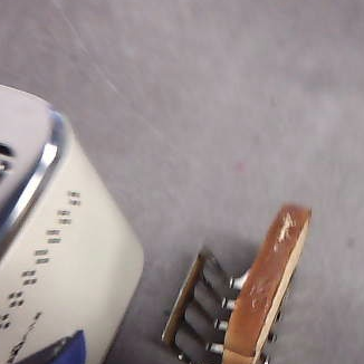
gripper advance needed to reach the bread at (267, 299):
127 mm
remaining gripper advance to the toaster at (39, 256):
150 mm
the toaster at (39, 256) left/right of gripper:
left
